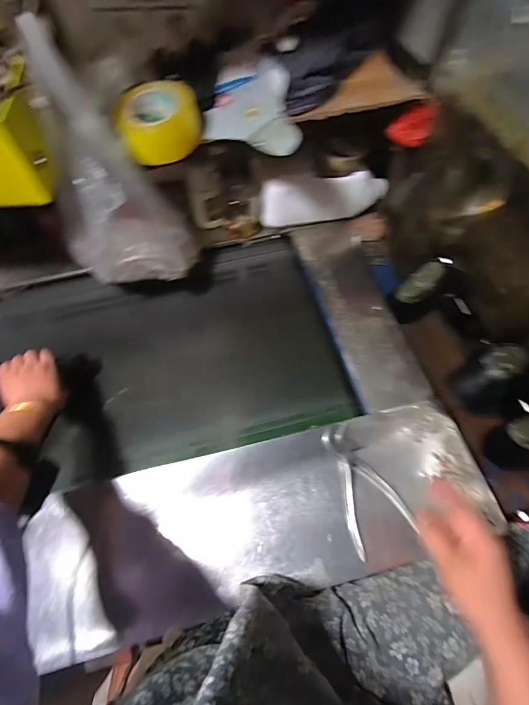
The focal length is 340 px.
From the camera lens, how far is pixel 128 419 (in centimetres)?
67.6

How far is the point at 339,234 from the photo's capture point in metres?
0.86

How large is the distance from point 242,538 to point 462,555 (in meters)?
0.29

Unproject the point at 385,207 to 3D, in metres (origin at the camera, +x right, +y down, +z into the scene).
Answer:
(0.282, -0.337, 0.810)

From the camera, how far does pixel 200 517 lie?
52.4 centimetres

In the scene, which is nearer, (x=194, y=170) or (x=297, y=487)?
(x=297, y=487)

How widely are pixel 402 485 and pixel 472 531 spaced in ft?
0.58

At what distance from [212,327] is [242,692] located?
649 mm

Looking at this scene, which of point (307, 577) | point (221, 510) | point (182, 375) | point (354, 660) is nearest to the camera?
point (354, 660)

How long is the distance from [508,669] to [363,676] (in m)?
0.17

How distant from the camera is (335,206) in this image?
81.5cm

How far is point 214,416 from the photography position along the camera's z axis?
0.78 metres

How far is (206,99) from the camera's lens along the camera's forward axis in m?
0.58

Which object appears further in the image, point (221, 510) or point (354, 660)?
point (221, 510)

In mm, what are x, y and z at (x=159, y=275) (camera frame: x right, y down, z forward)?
(-199, -146, 650)

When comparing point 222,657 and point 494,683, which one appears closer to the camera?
point 222,657

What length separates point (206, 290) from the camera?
0.81 meters

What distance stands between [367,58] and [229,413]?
2.439 feet

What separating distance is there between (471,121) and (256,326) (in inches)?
21.44

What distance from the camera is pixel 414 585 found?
17.71 inches

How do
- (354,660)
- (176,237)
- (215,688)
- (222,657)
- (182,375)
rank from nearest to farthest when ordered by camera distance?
(215,688) < (222,657) < (354,660) < (176,237) < (182,375)

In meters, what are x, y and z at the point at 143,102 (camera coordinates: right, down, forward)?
(-0.187, -0.384, 0.532)

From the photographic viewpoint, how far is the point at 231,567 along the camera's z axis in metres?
0.49
